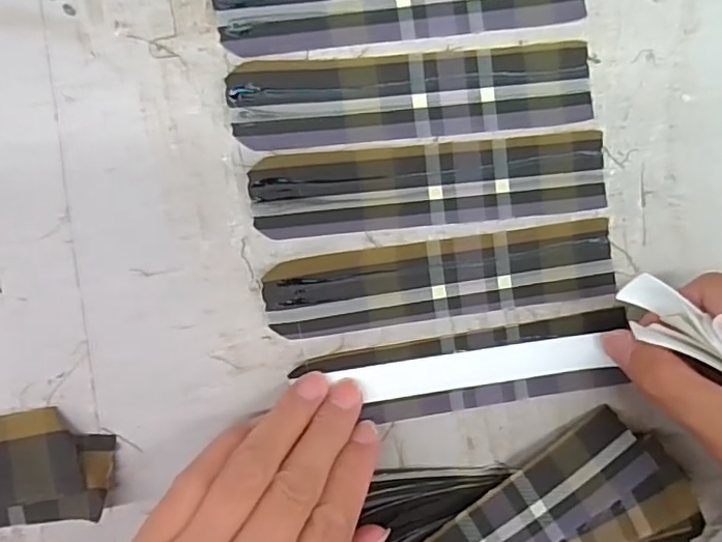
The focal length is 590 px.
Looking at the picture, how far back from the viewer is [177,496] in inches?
7.96

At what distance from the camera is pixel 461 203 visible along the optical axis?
0.782 feet

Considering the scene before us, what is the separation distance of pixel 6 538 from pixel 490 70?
10.32 inches

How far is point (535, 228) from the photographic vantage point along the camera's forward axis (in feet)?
0.79

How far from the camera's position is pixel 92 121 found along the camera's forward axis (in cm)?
22.5

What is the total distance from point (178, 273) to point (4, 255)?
2.44 inches

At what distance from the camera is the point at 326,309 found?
9.40 inches

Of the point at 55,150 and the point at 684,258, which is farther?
the point at 684,258

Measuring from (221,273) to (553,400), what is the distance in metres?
0.15

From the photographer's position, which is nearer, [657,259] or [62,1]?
[62,1]

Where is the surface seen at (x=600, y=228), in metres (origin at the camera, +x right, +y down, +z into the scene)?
(0.100, -0.018, 0.243)

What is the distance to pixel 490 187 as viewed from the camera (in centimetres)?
23.8

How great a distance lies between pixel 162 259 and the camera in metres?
0.23

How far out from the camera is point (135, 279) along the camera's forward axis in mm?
229

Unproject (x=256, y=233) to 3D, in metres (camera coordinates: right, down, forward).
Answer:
(-0.040, -0.014, 0.233)

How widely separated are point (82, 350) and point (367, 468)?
118mm

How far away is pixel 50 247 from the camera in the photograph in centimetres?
22.5

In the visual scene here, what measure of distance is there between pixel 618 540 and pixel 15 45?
0.30 m

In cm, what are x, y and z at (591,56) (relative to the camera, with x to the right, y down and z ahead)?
(9.4, -8.7, 23.8)

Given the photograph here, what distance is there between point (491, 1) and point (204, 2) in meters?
0.11

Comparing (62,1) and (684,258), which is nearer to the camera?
(62,1)
